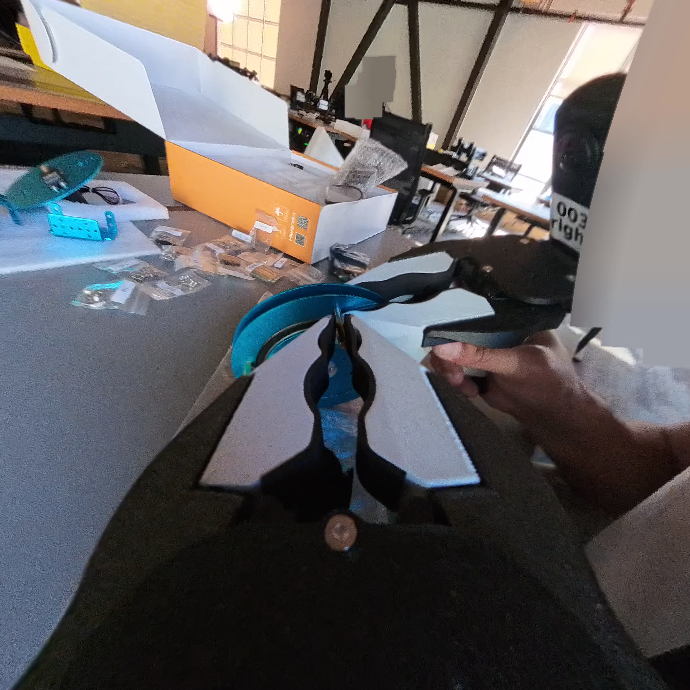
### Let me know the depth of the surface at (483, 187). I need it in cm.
The depth is 261.6 cm.

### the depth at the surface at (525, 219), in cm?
I'd estimate 194.5 cm.

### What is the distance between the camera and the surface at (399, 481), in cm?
6.7 cm.

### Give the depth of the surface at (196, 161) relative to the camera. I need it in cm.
Approximately 43.7 cm.

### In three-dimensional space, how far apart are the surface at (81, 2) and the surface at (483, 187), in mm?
I get 2733 mm.

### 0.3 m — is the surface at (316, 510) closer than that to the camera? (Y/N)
Y.

